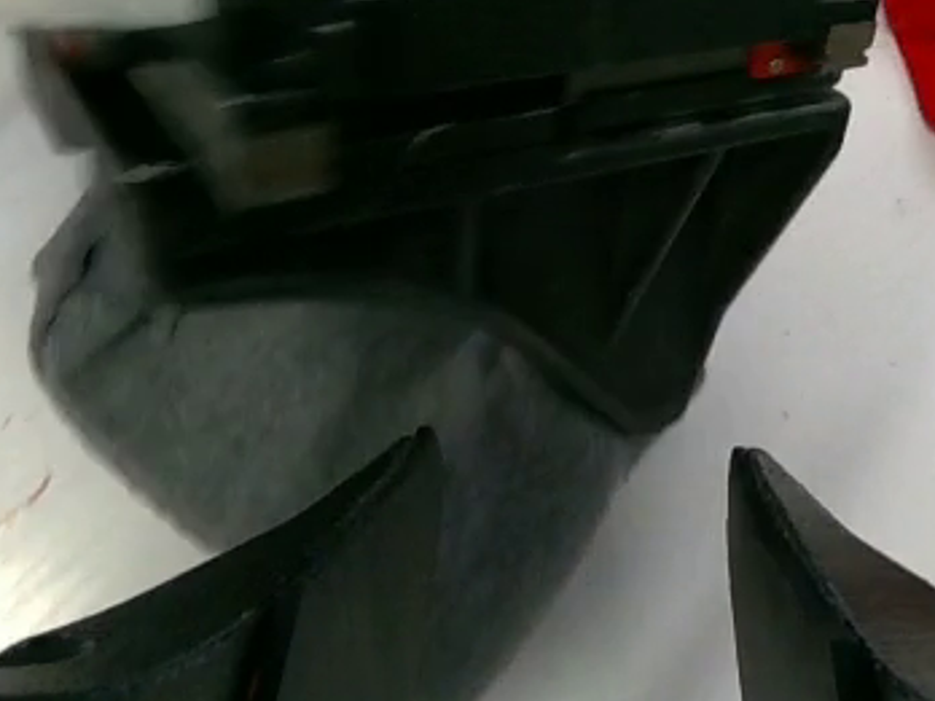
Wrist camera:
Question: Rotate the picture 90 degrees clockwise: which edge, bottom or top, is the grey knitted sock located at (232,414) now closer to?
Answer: top

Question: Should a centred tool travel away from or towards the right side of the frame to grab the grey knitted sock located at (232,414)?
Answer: away from

